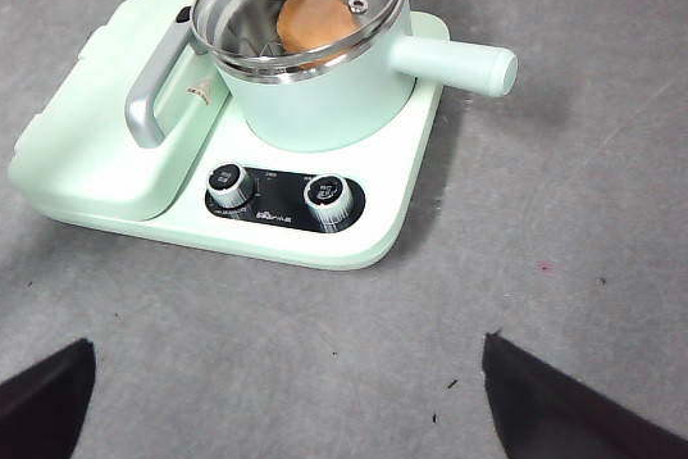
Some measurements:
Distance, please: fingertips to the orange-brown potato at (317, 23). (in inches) About 13.5 inches.
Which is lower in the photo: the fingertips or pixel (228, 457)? Pixel (228, 457).
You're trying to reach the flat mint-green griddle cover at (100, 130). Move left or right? Left.
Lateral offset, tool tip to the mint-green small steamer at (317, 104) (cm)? 2.1 centimetres to the right.
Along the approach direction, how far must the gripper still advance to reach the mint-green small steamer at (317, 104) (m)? About 0.317 metres.
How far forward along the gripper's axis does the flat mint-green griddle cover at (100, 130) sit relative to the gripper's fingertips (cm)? About 40.0 centimetres.
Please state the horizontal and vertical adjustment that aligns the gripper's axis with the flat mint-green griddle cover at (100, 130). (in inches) 6.5 inches to the left, 1.6 inches down.
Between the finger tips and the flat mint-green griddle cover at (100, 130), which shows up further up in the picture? The flat mint-green griddle cover at (100, 130).
